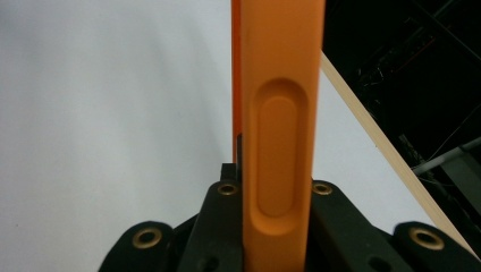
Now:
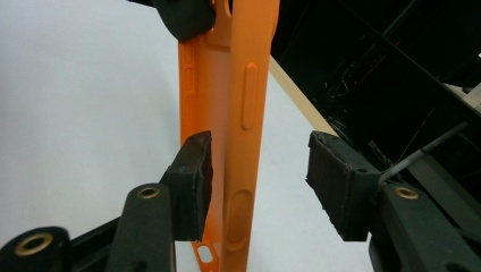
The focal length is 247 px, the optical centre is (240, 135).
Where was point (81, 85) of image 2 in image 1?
[114, 42]
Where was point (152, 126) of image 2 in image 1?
[183, 89]
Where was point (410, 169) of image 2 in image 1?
[444, 167]
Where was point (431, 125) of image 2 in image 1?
[476, 122]
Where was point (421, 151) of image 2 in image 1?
[460, 149]
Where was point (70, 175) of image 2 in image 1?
[101, 128]
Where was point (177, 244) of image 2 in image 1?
hidden
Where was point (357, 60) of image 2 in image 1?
[397, 46]
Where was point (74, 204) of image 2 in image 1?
[103, 157]
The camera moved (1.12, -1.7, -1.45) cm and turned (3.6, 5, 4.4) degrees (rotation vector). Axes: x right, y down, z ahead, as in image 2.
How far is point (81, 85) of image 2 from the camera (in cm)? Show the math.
Match in image 1: (114, 42)
Lens distortion: small
With the camera's turn undone = (114, 42) rotated by (-3.6, -5, -4.4) degrees = (82, 66)
Parallax in y = 66 - 85 = -19 px
Pixels from centre = 66 - 135 = -69 px
Depth = (focal length * move down - pixels from centre * move ahead) / parallax = (247 * (-1.7) - (-69) * (-1.45)) / (-19) = (-419.9 - 100.05) / (-19) = -519.95 / (-19) = 27.4 cm
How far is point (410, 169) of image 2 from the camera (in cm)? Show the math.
Match in image 1: (444, 167)
Lens distortion: small
With the camera's turn undone = (444, 167) rotated by (-3.6, -5, -4.4) degrees = (414, 166)
Parallax in x = 414 - 410 = 4 px, too small to triangulate
Depth by eye ≈ 143.3 cm
